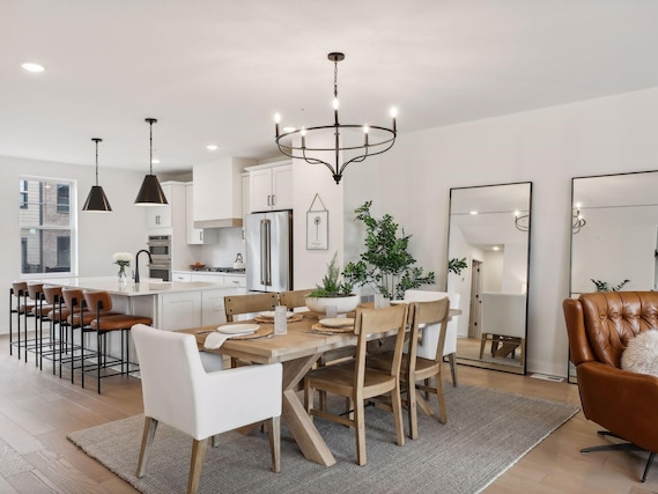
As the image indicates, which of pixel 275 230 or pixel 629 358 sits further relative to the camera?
pixel 275 230

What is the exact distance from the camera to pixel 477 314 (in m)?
5.13

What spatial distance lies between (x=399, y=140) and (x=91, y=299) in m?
3.62

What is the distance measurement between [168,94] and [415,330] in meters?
2.79

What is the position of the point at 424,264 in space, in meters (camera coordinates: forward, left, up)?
(5.56, -1.06, -0.19)

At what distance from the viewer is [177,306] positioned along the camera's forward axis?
15.6 ft

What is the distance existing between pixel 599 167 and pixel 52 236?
7229 millimetres

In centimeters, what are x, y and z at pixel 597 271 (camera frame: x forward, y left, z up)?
(440, -233, -21)

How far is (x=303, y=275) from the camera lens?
588 centimetres

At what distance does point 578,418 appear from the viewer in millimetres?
3576

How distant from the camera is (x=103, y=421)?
3474 mm

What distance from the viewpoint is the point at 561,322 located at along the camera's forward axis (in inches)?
183

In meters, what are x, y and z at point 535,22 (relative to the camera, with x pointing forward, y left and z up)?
(2.88, -1.18, 1.28)

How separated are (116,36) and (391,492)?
9.74ft

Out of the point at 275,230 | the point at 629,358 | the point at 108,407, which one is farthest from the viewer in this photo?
the point at 275,230

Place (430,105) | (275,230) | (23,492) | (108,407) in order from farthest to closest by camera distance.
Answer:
(275,230) > (430,105) > (108,407) > (23,492)

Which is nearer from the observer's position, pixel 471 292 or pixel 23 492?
pixel 23 492

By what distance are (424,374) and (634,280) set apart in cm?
223

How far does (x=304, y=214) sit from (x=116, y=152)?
110 inches

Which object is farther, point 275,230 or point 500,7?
point 275,230

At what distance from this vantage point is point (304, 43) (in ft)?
10.2

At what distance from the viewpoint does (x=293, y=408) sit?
2835mm

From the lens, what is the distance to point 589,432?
330cm
